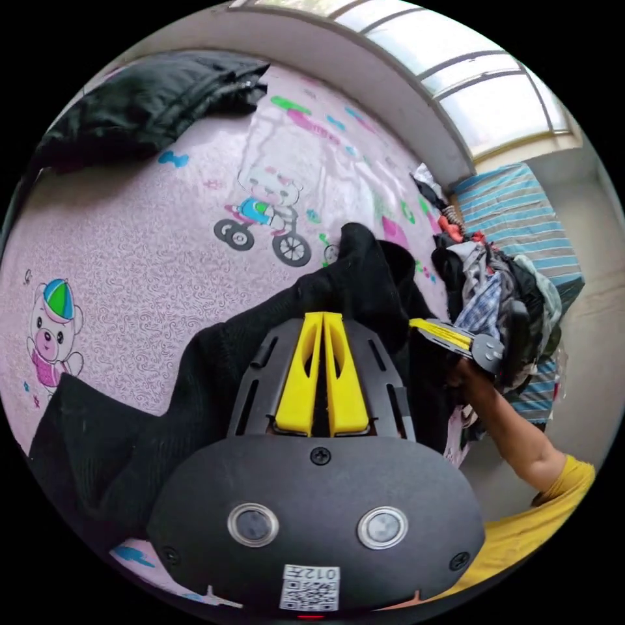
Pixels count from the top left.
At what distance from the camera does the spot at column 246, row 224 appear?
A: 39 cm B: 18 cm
B
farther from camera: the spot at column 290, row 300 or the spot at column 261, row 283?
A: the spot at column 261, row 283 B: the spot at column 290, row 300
A
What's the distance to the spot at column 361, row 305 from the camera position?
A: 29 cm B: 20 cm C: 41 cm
B
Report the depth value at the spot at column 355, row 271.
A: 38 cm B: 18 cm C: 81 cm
B
